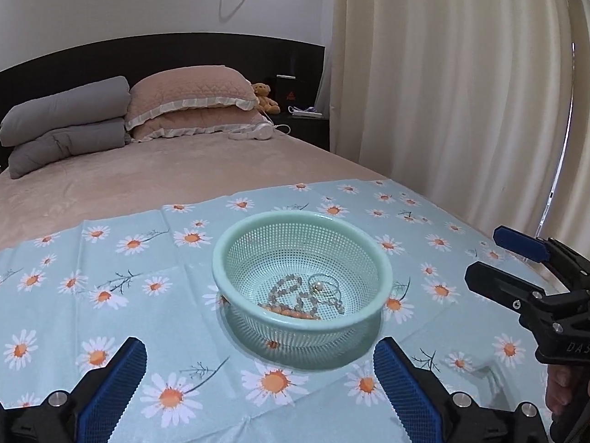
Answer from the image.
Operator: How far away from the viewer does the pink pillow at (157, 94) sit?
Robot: Approximately 109.0 cm.
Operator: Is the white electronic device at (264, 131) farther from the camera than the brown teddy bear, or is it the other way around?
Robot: That's the brown teddy bear.
